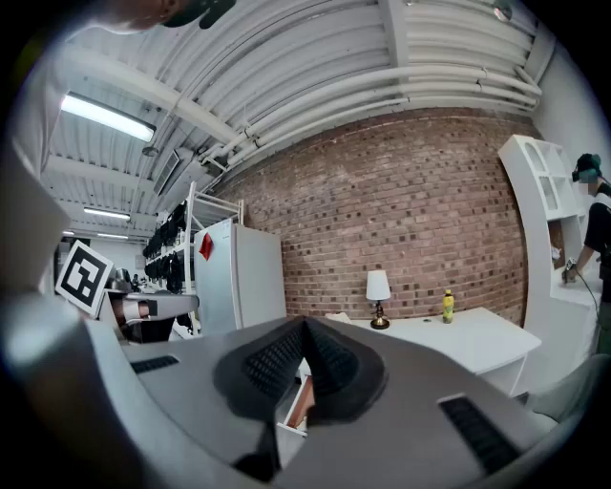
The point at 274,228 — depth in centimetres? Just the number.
141.4
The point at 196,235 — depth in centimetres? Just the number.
98.5
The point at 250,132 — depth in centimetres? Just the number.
116.2
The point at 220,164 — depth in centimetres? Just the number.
152.5
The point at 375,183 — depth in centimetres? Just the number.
104.6
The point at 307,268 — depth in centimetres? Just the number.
122.5
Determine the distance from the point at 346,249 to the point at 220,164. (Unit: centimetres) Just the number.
179.1
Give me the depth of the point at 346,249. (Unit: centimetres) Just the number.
110.3
